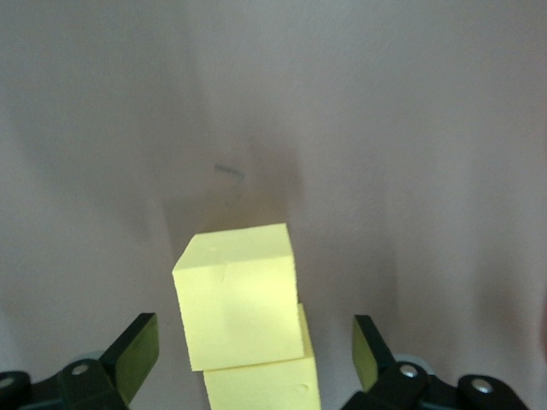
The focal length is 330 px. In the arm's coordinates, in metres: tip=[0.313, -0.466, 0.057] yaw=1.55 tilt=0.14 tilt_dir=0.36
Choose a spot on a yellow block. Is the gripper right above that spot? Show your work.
Yellow block: pixel (234, 277)
Spot straight below the gripper: (255, 324)
Error right in the image ≈ -0.010 m
Error up in the image ≈ 0.028 m
Image right, in the arm's axes = (cos(yaw), sin(yaw)) = (cos(1.55), sin(1.55)) = (0.021, 1.000)
Image up, in the arm's axes = (-sin(yaw), cos(yaw)) = (-1.000, 0.021)
Move = error right * image right + error up * image up = -0.010 * (0.021, 1.000) + 0.028 * (-1.000, 0.021) = (-0.028, -0.009) m
Goal = tip + move = (0.313, -0.466) + (-0.028, -0.009) = (0.285, -0.475) m
Distance to move = sqrt((-0.028)^2 + (-0.009)^2) = 0.029 m
Lined up (within 0.02 m)? 0.029 >= 0.02, so no
